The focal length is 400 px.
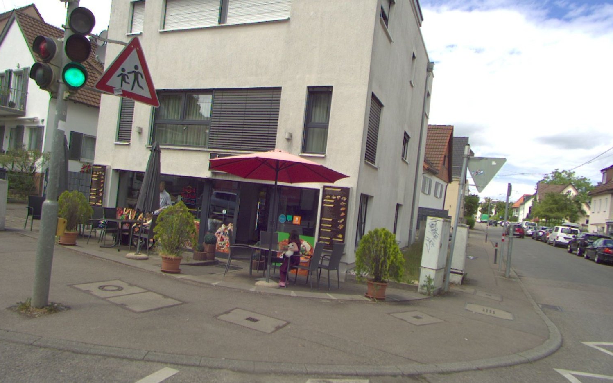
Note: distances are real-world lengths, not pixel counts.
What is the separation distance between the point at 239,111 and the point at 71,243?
206 inches

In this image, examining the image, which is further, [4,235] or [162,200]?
[162,200]

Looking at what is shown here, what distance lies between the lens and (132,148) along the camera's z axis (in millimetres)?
12416

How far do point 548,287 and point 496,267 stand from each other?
3304 mm

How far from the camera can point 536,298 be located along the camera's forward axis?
34.3 ft

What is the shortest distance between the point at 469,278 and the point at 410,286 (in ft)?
11.9

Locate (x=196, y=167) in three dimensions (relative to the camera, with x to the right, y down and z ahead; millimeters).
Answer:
(-3146, -666, 11423)

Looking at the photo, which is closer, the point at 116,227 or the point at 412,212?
the point at 116,227

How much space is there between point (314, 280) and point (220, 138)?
4.67 meters

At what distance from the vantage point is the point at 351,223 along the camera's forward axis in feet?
31.3

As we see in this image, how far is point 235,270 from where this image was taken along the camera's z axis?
10.00 m

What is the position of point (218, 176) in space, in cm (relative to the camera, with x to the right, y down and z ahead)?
(-243, -39, 1108)

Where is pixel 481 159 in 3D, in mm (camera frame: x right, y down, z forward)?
(3704, -641, 8792)

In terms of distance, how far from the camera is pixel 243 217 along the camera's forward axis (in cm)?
1615

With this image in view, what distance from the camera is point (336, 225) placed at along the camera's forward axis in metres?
9.55

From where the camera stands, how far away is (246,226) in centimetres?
1606

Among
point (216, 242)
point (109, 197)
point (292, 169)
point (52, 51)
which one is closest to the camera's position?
point (52, 51)

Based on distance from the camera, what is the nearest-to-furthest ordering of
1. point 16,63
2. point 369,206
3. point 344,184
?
point 344,184 → point 369,206 → point 16,63

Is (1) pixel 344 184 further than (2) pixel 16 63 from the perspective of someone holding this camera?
No

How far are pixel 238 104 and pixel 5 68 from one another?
56.9 ft

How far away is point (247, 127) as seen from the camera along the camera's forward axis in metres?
10.9

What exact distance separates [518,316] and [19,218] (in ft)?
45.4

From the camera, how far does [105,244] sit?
402 inches
